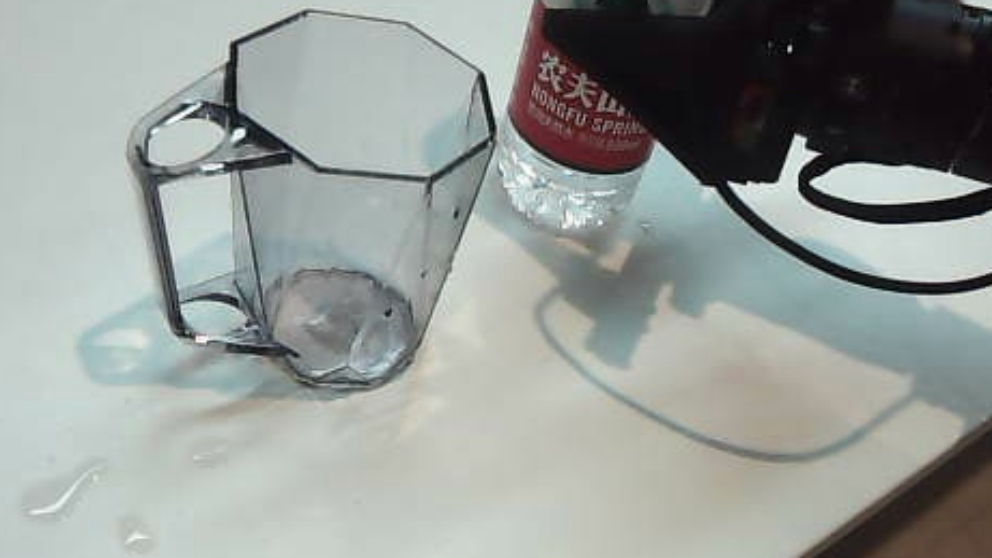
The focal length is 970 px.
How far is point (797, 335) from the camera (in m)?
0.43
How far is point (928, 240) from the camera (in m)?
0.49
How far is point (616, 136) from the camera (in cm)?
38.7
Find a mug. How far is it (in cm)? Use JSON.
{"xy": [345, 179], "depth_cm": 27.7}
